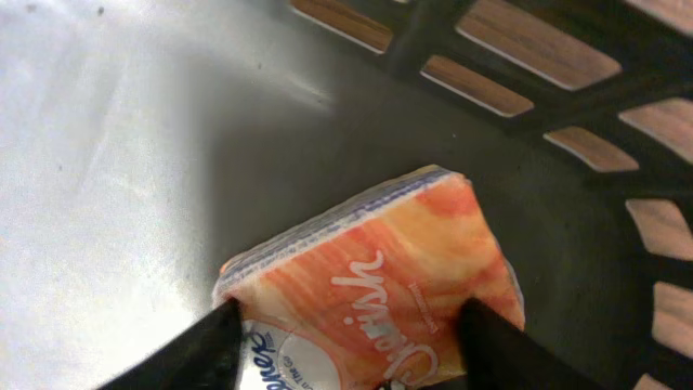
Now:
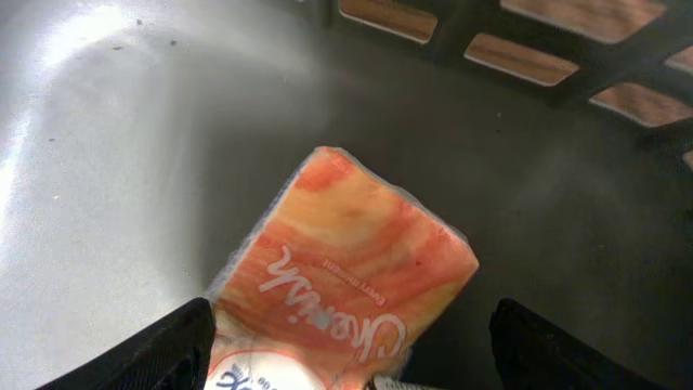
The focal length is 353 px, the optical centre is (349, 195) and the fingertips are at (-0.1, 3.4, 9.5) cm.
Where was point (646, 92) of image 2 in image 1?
[597, 139]
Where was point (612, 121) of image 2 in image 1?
[563, 159]
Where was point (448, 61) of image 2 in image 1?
[404, 75]
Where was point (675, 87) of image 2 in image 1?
[623, 139]
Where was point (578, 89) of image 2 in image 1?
[534, 125]
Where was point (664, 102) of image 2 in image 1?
[612, 150]
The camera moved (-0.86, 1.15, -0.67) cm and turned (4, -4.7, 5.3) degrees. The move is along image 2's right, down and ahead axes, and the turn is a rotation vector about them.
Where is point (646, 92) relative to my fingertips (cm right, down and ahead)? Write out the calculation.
In image 1: (597, 139)
Lens distortion: small
Without the rotation = (597, 139) rotated by (-4, 4.7, -5.3) degrees = (634, 136)
Parallax in y = 136 − 92 = 44 px
Pixels from centre = 136 − 195 = -59 px
Depth = (focal length × move down − pixels from centre × move ahead) / parallax = (353 × 1.15 − (-59) × (-0.67)) / 44 = (405.95 − 39.53) / 44 = 366.42 / 44 = 8.3 cm
Right of the camera = (x − centre x) × depth / focal length = (646 − 349) × 8.3 / 353 = 7.0 cm
Down from the camera = (y − centre y) × depth / focal length = (92 − 195) × 8.3 / 353 = -2.4 cm
Offset = (right, down, depth) − fingertips = (7.0, -2.4, 8.3) − (-0.1, 3.4, 9.5) = (7.1, -5.8, -1.2) cm
Between the fingers? no
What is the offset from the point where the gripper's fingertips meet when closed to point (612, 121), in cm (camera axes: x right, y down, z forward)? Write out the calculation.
In image 1: (563, 159)
Lens distortion: small
Without the rotation = (563, 159) rotated by (-4, 4.7, -5.3) degrees = (600, 161)
Parallax in y = 161 − 121 = 40 px
Pixels from centre = 161 − 195 = -34 px
Depth = (focal length × move down − pixels from centre × move ahead) / parallax = (353 × 1.15 − (-34) × (-0.67)) / 40 = (405.95 − 22.78) / 40 = 383.17 / 40 = 9.6 cm
Right of the camera = (x − centre x) × depth / focal length = (612 − 349) × 9.6 / 353 = 7.2 cm
Down from the camera = (y − centre y) × depth / focal length = (121 − 195) × 9.6 / 353 = -2.0 cm
Offset = (right, down, depth) − fingertips = (7.2, -2.0, 9.6) − (-0.1, 3.4, 9.5) = (7.3, -5.4, 0.1) cm
Between the fingers? no
